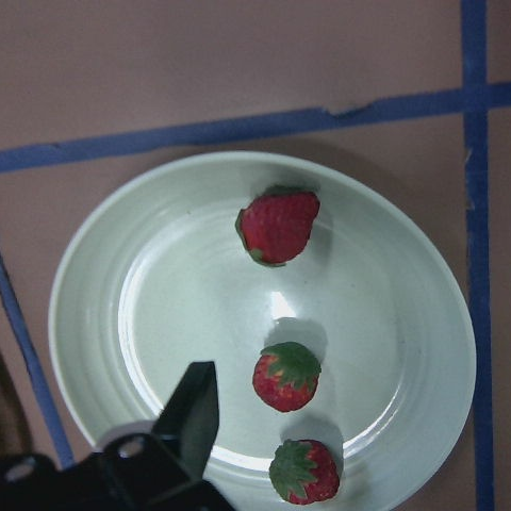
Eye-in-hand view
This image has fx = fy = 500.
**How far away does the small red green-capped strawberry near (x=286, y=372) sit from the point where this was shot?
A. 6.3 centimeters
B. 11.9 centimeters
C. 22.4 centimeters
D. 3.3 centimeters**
C. 22.4 centimeters

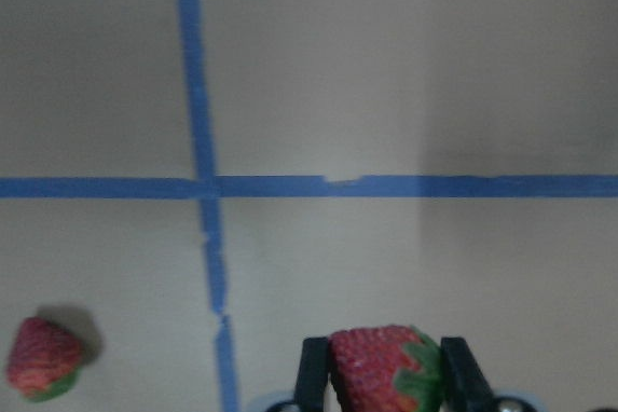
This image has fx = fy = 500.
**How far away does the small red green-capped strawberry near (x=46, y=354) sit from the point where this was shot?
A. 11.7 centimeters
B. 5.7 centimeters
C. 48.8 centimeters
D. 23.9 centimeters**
D. 23.9 centimeters

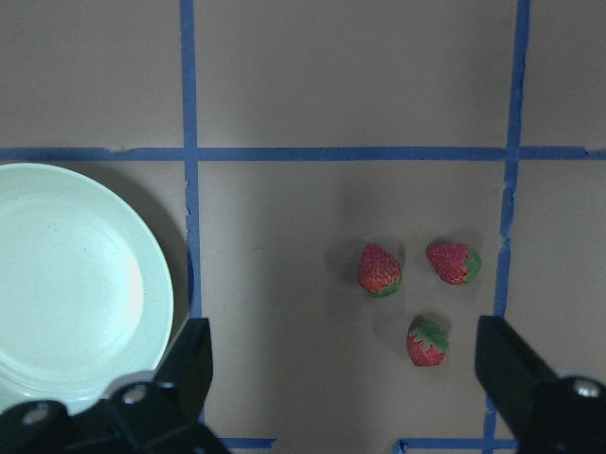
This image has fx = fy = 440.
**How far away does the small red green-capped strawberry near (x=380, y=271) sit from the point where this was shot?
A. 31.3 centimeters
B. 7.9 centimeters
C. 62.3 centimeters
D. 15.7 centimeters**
A. 31.3 centimeters

